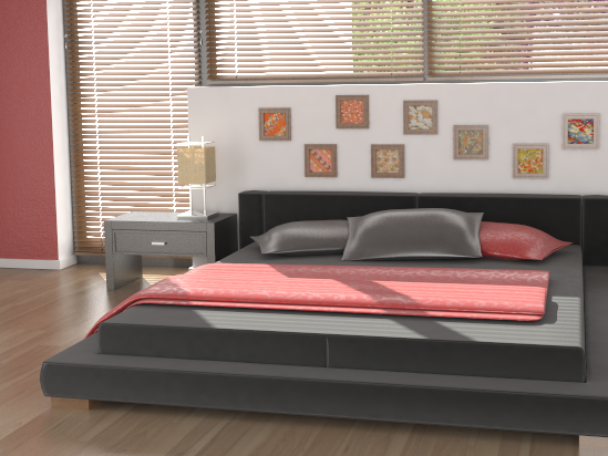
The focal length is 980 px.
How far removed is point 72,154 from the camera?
666 centimetres

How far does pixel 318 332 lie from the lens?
3670mm

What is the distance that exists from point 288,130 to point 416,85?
32.5 inches

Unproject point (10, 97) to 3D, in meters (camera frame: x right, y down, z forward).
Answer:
(-1.95, -0.87, 6.53)

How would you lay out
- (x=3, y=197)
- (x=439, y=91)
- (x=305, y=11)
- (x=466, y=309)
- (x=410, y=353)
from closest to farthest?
(x=410, y=353)
(x=466, y=309)
(x=439, y=91)
(x=305, y=11)
(x=3, y=197)

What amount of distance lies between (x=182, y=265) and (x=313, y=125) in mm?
1420

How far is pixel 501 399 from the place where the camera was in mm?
3344

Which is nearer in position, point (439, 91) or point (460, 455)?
point (460, 455)

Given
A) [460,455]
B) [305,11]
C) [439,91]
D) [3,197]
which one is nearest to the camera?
[460,455]

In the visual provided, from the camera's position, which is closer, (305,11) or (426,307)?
(426,307)

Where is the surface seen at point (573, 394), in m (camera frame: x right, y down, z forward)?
(0.90, 0.55, 3.29)

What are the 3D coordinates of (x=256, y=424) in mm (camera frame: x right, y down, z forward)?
(-173, 714, 3615)

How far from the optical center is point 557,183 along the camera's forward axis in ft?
18.3

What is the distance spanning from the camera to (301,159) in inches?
234

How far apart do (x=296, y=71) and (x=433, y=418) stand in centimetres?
323

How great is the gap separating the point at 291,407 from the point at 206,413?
0.38m

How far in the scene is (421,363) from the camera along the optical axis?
140 inches

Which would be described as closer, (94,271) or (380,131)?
(380,131)

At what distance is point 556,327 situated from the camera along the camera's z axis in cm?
367

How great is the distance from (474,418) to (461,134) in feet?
8.55

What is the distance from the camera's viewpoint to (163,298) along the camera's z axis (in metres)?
4.17

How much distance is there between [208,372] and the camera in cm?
363

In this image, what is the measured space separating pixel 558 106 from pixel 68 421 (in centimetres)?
325
